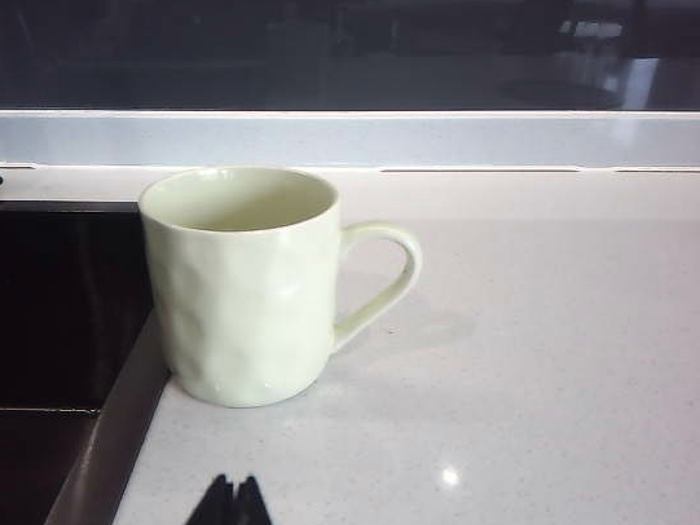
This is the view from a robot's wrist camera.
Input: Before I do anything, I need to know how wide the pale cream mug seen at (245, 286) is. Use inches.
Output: 4.9 in
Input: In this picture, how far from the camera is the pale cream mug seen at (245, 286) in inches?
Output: 9.6 in
